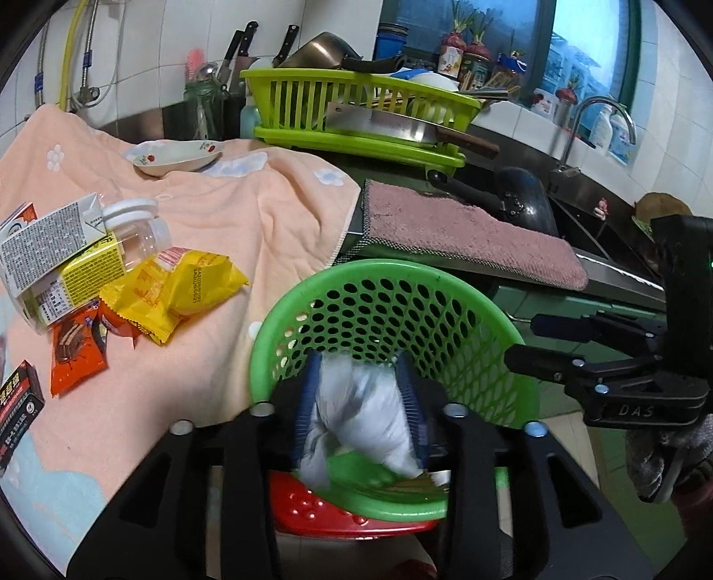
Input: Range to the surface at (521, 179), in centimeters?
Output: approx. 48.0 centimeters
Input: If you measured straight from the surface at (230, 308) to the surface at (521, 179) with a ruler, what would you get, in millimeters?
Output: approx. 585 millimeters
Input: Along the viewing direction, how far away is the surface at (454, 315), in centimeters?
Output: approx. 32.4 centimeters
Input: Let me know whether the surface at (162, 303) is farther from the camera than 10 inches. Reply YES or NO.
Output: NO
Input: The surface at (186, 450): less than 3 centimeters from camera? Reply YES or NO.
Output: NO
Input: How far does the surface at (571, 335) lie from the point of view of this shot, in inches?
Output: approx. 6.5 inches
